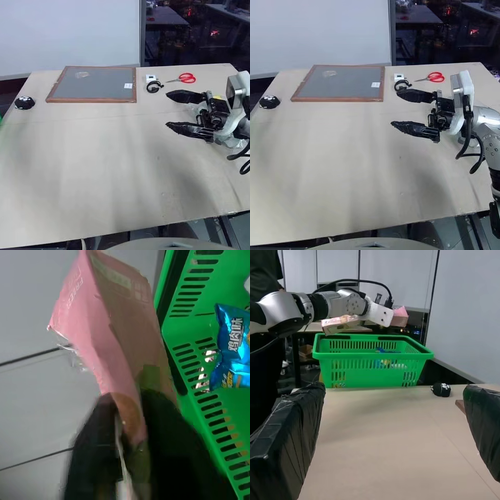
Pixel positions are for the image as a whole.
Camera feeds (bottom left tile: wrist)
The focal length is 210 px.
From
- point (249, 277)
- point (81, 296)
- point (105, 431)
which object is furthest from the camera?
point (249, 277)

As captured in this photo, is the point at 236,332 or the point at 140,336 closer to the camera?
the point at 140,336

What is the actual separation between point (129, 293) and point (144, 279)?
0.102ft

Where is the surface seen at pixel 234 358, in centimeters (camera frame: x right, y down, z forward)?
(16.2, -2.4, 31.5)

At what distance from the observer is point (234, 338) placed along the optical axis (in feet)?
1.007

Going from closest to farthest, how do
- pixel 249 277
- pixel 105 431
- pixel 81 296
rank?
1. pixel 105 431
2. pixel 81 296
3. pixel 249 277

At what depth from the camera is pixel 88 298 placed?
0.292 ft

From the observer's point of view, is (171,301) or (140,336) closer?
(140,336)

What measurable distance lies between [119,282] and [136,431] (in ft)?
0.273

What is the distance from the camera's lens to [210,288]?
328mm

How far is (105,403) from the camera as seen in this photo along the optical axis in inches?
2.75

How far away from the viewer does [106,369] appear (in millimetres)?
71

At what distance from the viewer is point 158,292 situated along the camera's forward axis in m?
0.341

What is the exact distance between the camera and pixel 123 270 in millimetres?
121

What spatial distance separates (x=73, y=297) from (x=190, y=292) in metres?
0.276

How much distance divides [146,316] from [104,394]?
7.3 centimetres

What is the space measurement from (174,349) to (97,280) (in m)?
0.351

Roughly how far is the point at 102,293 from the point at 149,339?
0.144 feet

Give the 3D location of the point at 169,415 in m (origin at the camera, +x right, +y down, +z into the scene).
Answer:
(0.015, 0.013, 0.068)

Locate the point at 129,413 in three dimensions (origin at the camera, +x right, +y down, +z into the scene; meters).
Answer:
(0.002, 0.013, 0.068)

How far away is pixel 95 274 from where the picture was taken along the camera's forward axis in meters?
0.093

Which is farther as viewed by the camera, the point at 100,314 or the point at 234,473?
the point at 234,473

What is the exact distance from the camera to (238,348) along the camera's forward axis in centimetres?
30.6
